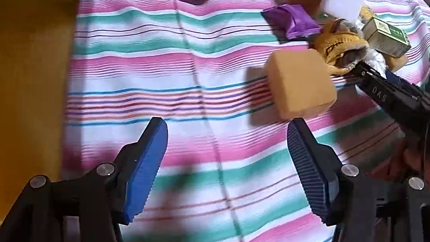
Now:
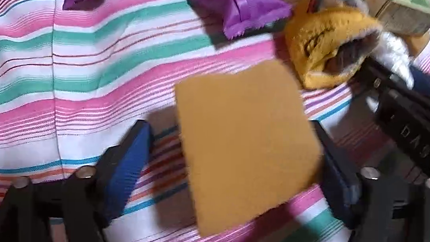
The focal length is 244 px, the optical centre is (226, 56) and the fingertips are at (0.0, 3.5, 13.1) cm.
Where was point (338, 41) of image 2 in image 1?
[344, 48]
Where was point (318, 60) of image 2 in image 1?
[332, 57]
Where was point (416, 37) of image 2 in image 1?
[395, 57]
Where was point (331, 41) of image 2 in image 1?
[341, 48]
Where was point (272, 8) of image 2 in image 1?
[311, 27]
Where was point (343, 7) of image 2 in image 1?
[349, 32]
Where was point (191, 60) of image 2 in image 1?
[268, 46]
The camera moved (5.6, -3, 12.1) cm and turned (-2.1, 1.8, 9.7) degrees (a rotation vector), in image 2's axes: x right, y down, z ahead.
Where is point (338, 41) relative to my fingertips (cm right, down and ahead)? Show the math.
Same point in image 1: (344, 48)
Lens distortion: too large to triangulate
Depth: about 13.0 cm
Right of the camera: about 6.5 cm
Down from the camera: about -0.9 cm
Offset = (right, down, depth) - fingertips = (6.5, -0.9, 13.0) - (0.0, 3.5, 13.1) = (6.5, -4.4, -0.1) cm
Between the fingers? no
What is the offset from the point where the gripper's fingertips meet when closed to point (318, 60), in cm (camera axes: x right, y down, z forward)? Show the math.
Same point in image 1: (332, 57)
Lens distortion: too large to triangulate
Depth: about 13.7 cm
Right of the camera: about 5.4 cm
Down from the camera: about 0.3 cm
Offset = (right, down, depth) - fingertips = (5.4, 0.3, 13.7) - (0.0, 3.5, 13.1) = (5.4, -3.2, 0.6) cm
Between the fingers? no
